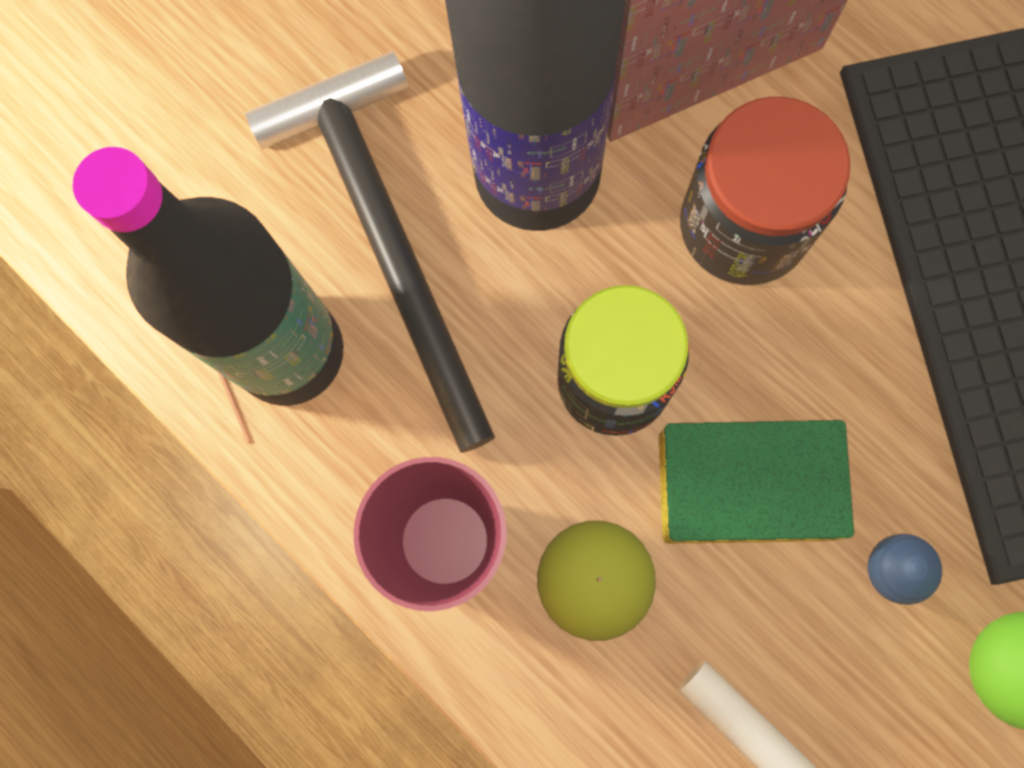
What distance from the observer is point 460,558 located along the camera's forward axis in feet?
2.249

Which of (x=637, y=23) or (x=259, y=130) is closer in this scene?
(x=637, y=23)

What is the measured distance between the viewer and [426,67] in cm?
75.6

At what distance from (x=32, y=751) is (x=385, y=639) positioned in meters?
0.429

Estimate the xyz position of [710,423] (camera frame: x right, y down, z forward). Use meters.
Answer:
(0.123, 0.024, 0.661)

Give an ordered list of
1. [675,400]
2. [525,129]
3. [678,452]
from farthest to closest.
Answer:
[675,400]
[678,452]
[525,129]

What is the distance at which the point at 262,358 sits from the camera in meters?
0.587

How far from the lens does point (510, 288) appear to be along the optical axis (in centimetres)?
72.3

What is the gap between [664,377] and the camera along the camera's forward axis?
0.599 m

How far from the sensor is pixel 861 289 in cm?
71.6

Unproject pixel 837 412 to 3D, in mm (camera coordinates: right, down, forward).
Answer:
(213, 19, 701)

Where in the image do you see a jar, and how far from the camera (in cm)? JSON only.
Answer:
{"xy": [764, 190], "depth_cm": 61.7}

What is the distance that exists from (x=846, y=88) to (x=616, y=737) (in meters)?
0.460

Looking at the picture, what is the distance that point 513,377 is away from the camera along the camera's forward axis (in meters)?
0.711

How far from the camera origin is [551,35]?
49.0 cm

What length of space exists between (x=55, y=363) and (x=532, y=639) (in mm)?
1026

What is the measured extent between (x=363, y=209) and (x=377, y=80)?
0.302ft

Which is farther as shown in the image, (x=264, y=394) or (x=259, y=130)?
(x=259, y=130)
